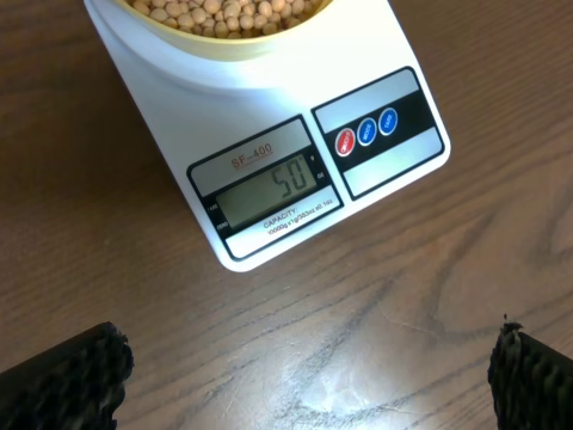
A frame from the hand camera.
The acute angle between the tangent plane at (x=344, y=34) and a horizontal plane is 5°.
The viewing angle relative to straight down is 9°.
